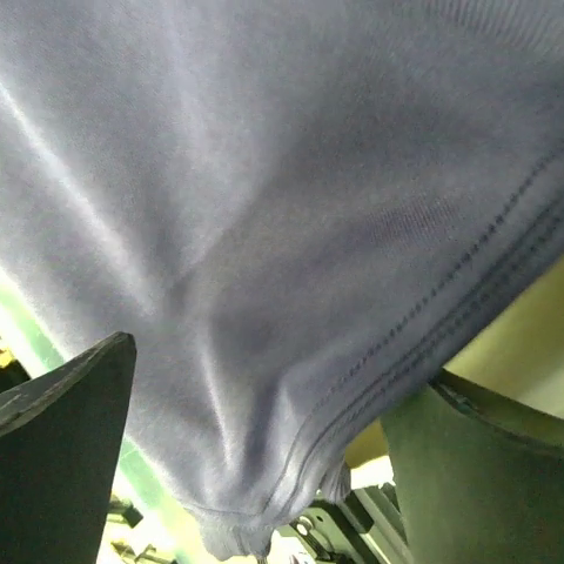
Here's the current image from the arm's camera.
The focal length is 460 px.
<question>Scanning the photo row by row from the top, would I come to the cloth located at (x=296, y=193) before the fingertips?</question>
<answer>yes</answer>
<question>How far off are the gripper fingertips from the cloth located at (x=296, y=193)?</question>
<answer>5.8 centimeters</answer>
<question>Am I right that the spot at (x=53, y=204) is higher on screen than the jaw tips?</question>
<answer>yes</answer>
